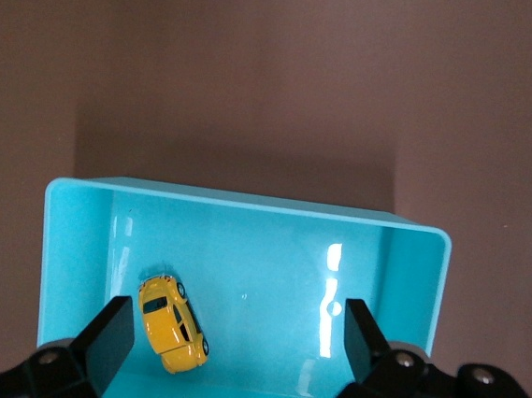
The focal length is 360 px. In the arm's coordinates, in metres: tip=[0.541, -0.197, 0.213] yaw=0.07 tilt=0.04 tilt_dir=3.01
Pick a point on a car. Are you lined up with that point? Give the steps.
Car: at (172, 322)
Going straight down, the gripper lands at: (261, 209)
Offset right in the picture ≈ -0.089 m
Offset up in the picture ≈ -0.108 m
Picture right, in the arm's axes = (cos(yaw), sin(yaw)) = (cos(0.07), sin(0.07)) = (0.998, 0.070)
Picture up, in the arm's axes = (-sin(yaw), cos(yaw)) = (-0.070, 0.998)
Move = offset right × picture right + offset up × picture up = -0.089 × (0.998, 0.070) + (-0.108) × (-0.070, 0.998) = (-0.081, -0.114) m
New position = tip + move = (0.541, -0.197) + (-0.081, -0.114) = (0.460, -0.311) m
Length of the move = √((-0.081)² + (-0.114)²) = 0.140 m
Lined up (within 0.02 m)? 0.140 ≥ 0.02, so no
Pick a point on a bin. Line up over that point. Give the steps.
Bin: at (413, 277)
Going straight down, the gripper lands at: (261, 209)
Offset right in the picture ≈ 0.140 m
Offset up in the picture ≈ -0.051 m
Picture right, in the arm's axes = (cos(yaw), sin(yaw)) = (cos(0.07), sin(0.07)) = (0.998, 0.070)
Picture up, in the arm's axes = (-sin(yaw), cos(yaw)) = (-0.070, 0.998)
Move = offset right × picture right + offset up × picture up = 0.140 × (0.998, 0.070) + (-0.051) × (-0.070, 0.998) = (0.143, -0.041) m
New position = tip + move = (0.541, -0.197) + (0.143, -0.041) = (0.684, -0.238) m
Length of the move = √(0.143² + (-0.041)²) = 0.149 m
Lined up already (within 0.02 m)? 0.149 ≥ 0.02, so no
